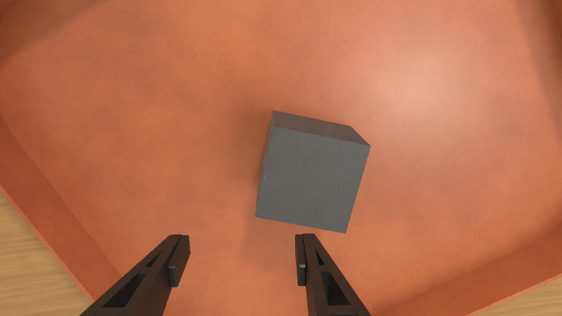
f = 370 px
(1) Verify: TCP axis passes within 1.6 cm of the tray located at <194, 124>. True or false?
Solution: False.
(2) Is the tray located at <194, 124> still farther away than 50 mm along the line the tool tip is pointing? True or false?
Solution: True.
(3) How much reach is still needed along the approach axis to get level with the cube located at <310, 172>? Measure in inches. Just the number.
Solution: 3
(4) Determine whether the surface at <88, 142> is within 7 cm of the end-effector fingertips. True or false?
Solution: False.
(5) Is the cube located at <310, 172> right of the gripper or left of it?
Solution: right
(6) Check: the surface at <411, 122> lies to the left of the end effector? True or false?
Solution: False.
